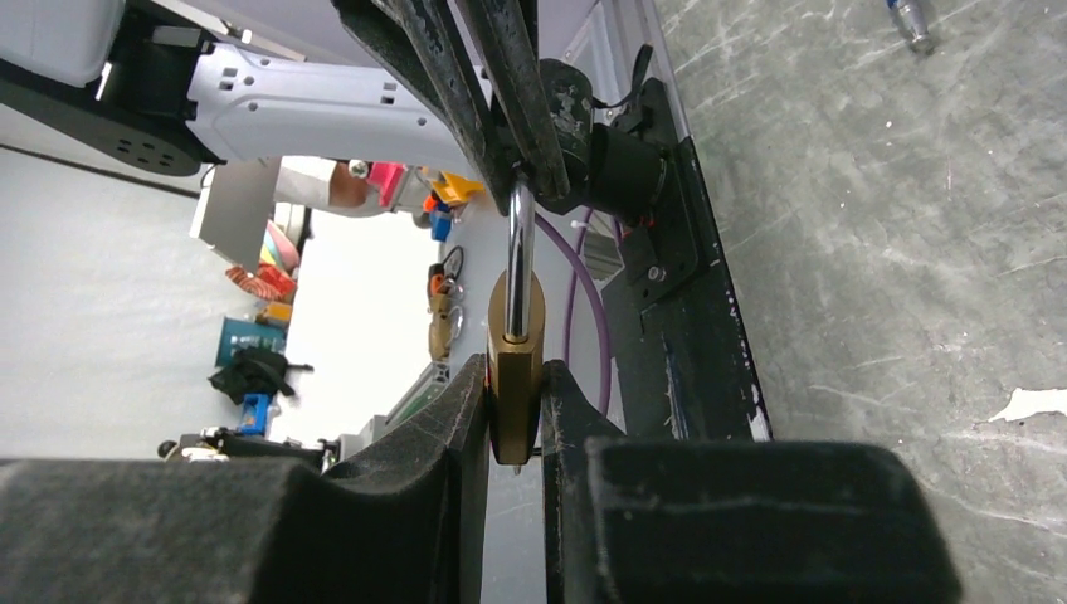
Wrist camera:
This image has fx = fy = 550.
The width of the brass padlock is 1.2cm.
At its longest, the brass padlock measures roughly 6.2cm.
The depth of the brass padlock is 11.1cm.
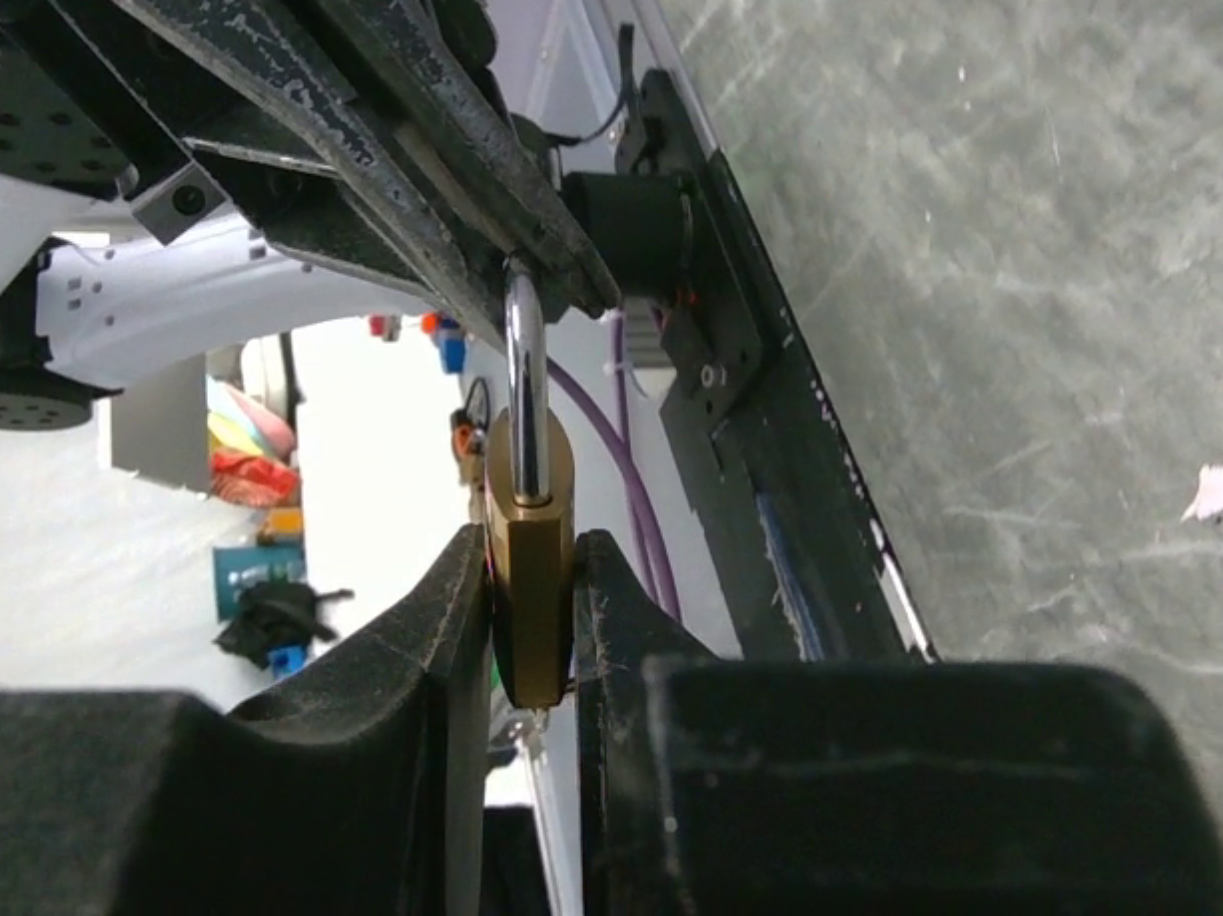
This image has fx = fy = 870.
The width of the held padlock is 1.2cm.
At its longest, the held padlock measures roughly 6.0cm.
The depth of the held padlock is 11.4cm.
